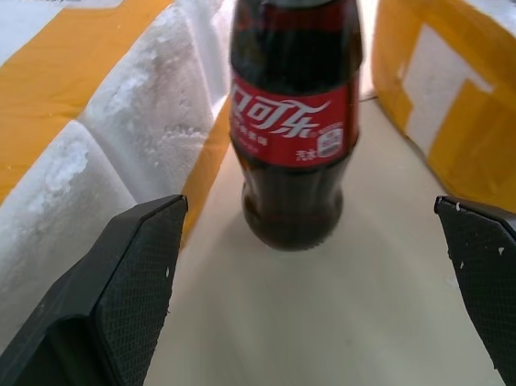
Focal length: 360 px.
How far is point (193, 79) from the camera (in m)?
0.173
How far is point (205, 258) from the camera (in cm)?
19.9
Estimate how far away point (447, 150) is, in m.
0.201
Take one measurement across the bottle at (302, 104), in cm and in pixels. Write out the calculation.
Actual size ≈ 4.6 cm
Opposite edges: (232, 104), (357, 104)
Size in pixels = 357 − 232 = 125 px
